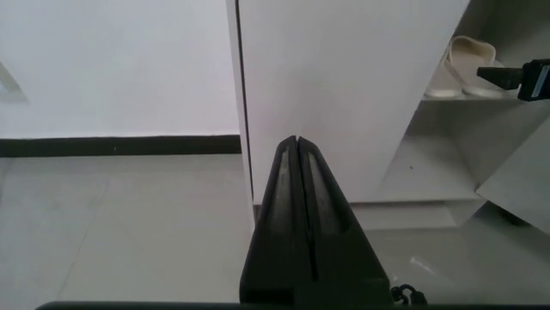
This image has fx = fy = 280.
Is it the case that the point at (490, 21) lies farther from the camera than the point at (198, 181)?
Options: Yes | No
No
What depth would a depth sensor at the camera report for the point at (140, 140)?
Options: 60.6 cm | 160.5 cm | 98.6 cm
60.6 cm
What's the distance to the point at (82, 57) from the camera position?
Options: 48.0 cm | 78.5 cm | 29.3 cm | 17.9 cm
48.0 cm
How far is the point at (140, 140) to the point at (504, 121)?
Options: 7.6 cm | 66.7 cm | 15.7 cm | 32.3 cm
66.7 cm
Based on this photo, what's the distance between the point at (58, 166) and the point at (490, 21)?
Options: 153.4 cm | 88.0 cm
88.0 cm
